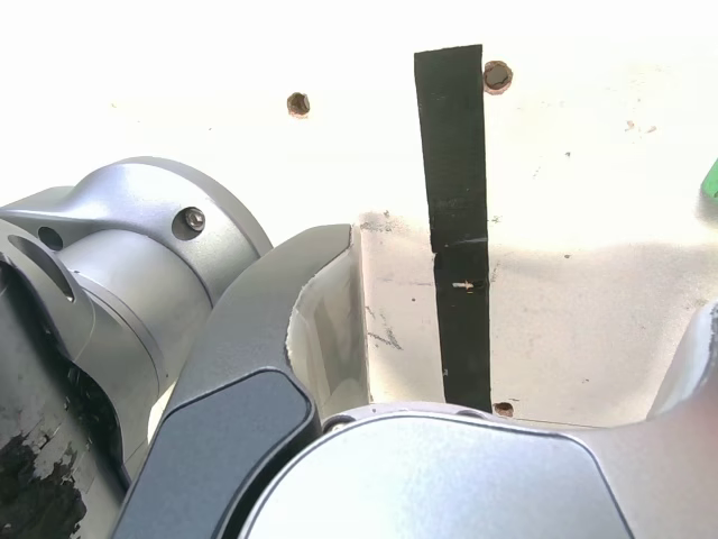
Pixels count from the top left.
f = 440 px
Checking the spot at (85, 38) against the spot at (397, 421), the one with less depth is the spot at (397, 421).
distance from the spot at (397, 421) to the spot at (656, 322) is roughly 13.5cm
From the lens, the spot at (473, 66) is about 12.9cm away.
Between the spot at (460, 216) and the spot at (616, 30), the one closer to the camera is the spot at (616, 30).
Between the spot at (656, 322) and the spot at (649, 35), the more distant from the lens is the spot at (656, 322).
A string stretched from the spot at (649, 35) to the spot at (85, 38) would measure 18.3cm.
